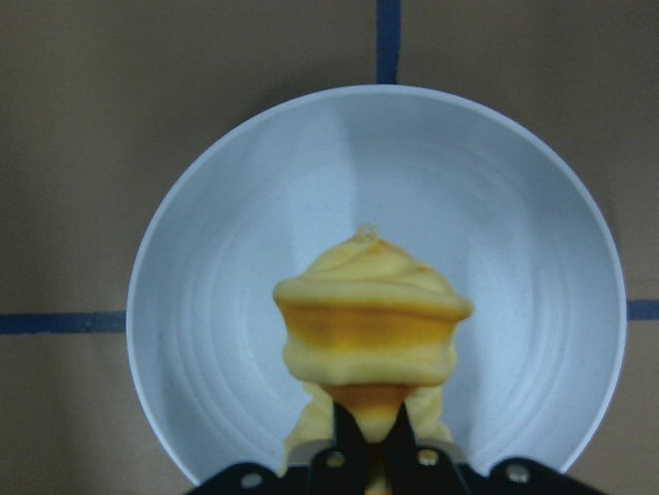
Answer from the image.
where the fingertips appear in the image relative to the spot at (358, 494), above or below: above
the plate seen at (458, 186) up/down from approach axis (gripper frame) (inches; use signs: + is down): -3.1
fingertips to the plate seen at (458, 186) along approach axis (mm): 56
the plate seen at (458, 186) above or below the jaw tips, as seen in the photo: above
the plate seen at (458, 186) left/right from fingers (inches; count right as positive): 1.7
